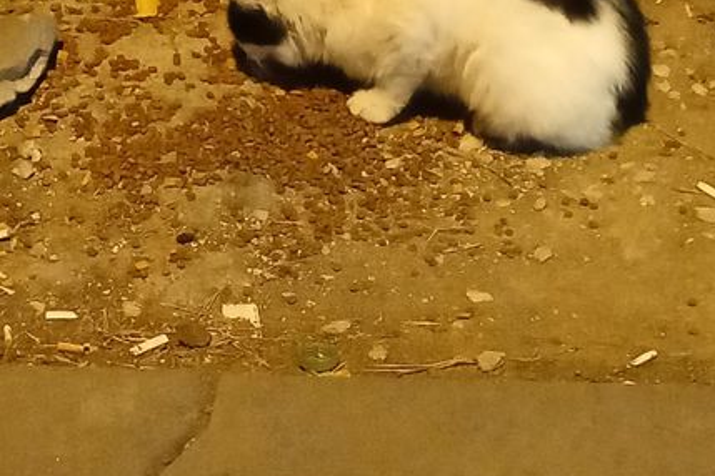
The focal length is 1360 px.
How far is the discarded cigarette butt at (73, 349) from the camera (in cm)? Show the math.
Opposite edges: (56, 346), (90, 350)
Physical span ≈ 7.1 cm
Span in pixels = √((90 − 56)² + (350 − 346)²) = 34 px
Depth = focal length × physical span / span in pixels = 1360 × 7.1 / 34 = 284.0 cm
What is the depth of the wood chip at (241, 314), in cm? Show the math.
Opposite edges: (222, 315), (260, 315)
Physical span ≈ 7.9 cm
Span in pixels = 260 − 222 = 38 px
Depth = focal length × physical span / span in pixels = 1360 × 7.9 / 38 = 282.7 cm
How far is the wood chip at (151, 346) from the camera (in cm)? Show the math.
Opposite edges: (130, 352), (168, 338)
Physical span ≈ 8.4 cm
Span in pixels = √((168 − 130)² + (352 − 338)²) = 40 px
Depth = focal length × physical span / span in pixels = 1360 × 8.4 / 40 = 285.6 cm
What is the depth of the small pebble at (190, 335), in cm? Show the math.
Opposite edges: (174, 336), (211, 336)
Physical span ≈ 7.6 cm
Span in pixels = 211 − 174 = 37 px
Depth = focal length × physical span / span in pixels = 1360 × 7.6 / 37 = 279.4 cm
